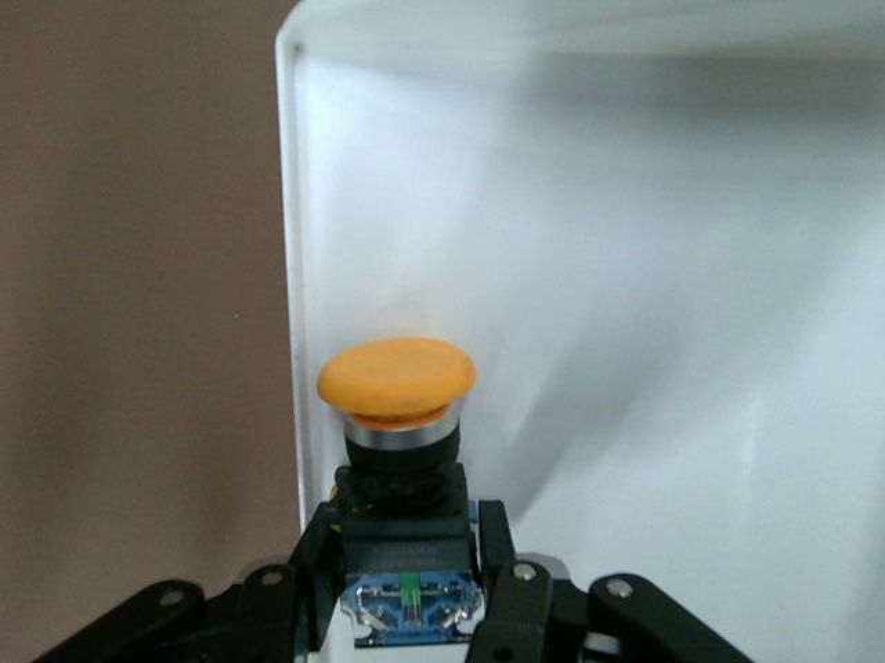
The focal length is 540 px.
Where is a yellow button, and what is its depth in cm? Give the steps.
Location: (392, 379)
Endpoints: (318, 379), (474, 379)
Apparent size = 474 - 318 = 156 px
Real size ≈ 3.8 cm
Distance = focal length × real size / apparent size = 540 × 3.8 / 156 = 13.2 cm
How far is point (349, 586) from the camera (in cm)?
13.2
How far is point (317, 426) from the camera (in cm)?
16.5
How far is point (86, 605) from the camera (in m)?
0.217
